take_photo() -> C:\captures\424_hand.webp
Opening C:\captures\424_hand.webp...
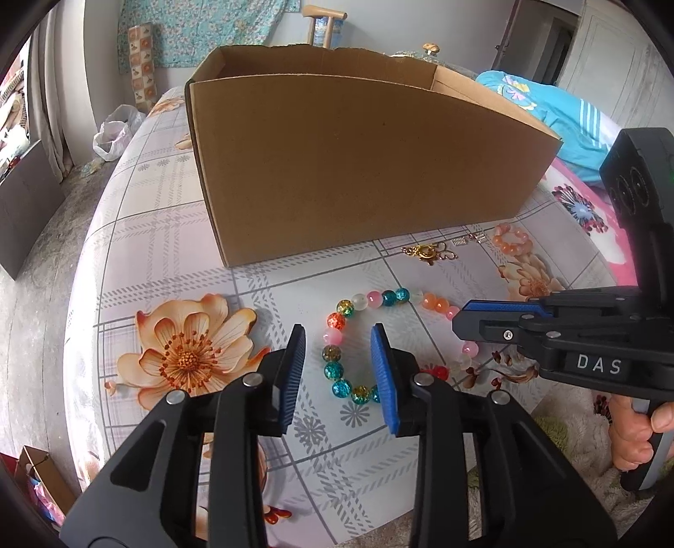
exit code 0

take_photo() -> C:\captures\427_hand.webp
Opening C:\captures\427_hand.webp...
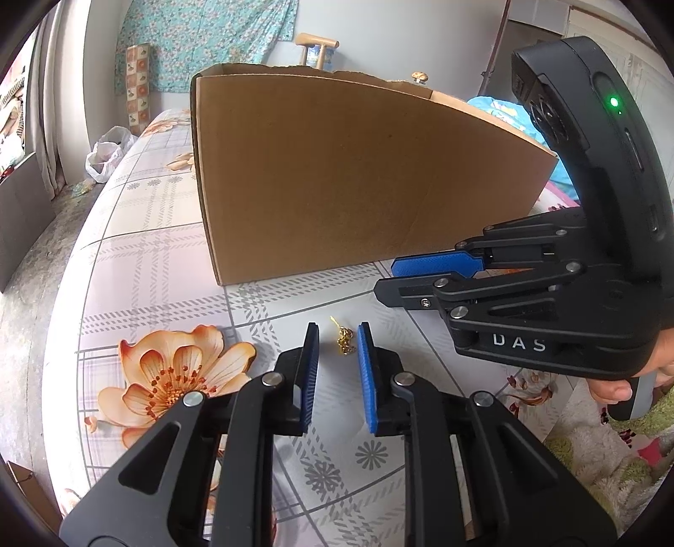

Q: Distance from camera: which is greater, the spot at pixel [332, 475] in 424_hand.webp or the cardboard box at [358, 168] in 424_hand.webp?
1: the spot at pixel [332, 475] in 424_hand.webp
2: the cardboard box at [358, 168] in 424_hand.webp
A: 2
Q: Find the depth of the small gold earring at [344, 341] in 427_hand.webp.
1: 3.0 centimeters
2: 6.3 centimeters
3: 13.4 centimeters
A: 3
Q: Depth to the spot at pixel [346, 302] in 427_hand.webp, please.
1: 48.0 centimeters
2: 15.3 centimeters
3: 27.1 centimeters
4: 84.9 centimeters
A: 2
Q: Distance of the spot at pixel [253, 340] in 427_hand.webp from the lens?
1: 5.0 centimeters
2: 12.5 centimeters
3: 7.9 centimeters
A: 2
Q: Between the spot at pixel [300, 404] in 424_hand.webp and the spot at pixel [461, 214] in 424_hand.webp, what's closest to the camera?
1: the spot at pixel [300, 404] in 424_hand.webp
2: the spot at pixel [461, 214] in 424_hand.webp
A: 1
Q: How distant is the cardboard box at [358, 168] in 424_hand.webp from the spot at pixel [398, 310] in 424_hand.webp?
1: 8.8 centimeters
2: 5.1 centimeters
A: 1
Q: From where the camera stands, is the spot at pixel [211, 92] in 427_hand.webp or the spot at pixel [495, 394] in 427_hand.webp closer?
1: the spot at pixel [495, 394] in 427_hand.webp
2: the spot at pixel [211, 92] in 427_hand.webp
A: 2
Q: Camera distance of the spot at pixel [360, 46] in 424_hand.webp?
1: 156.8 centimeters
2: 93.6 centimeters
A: 1
